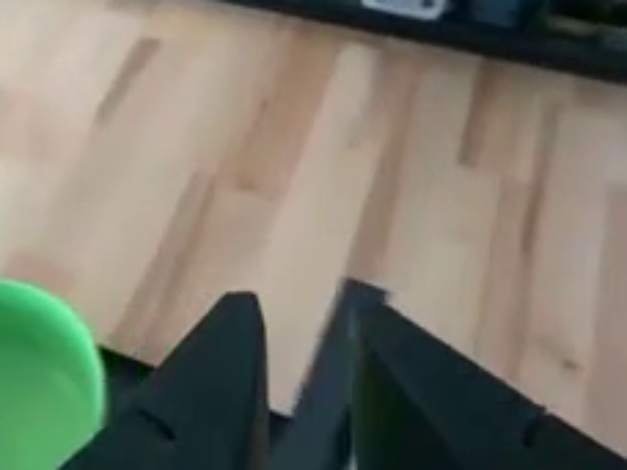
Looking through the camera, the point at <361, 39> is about 58.8 cm away.
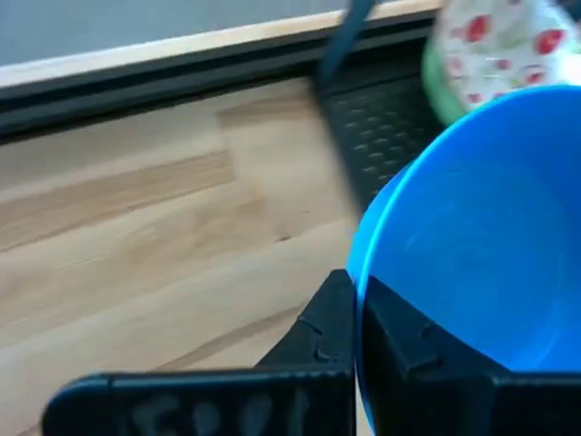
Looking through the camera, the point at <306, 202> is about 24.6 cm away.
